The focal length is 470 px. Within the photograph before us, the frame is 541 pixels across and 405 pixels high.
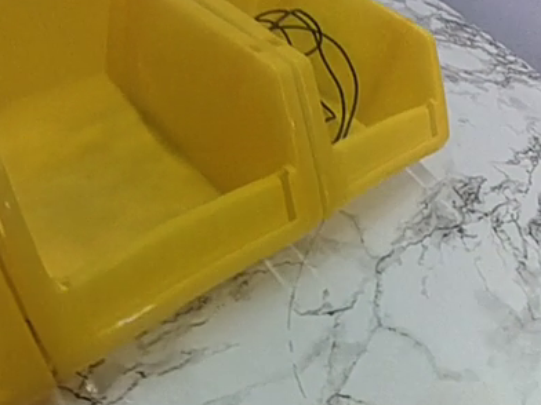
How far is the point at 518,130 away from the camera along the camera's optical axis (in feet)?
1.205

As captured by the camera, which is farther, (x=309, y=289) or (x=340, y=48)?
(x=340, y=48)

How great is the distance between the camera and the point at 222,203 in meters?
0.164

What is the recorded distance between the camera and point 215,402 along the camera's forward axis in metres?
0.158

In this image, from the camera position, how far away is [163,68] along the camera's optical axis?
0.219 m

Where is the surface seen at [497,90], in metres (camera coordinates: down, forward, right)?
(-0.111, 0.412, 0.222)

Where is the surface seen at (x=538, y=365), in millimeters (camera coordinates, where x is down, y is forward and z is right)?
(84, 203, 139)

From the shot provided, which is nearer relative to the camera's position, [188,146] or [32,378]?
[32,378]

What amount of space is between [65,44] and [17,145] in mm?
64

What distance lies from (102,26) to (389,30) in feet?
0.544

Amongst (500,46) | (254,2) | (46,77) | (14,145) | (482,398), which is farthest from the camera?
(500,46)

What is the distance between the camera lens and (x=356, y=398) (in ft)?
0.566

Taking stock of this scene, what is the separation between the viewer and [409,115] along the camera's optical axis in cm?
23.9

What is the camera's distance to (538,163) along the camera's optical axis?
1.114 ft

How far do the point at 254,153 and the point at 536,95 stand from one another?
39.7 centimetres

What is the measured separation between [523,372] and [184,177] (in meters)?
0.196

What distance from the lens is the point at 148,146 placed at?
0.234 metres

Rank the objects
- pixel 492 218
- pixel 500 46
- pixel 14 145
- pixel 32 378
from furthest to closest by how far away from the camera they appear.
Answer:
pixel 500 46 > pixel 492 218 > pixel 14 145 > pixel 32 378

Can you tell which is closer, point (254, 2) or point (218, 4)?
point (218, 4)

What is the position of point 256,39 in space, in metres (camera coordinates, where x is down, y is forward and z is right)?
(-0.066, 0.180, -0.006)

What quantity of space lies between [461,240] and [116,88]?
21.9 centimetres

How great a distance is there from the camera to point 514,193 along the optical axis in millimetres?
298

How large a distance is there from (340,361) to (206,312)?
2.30 inches
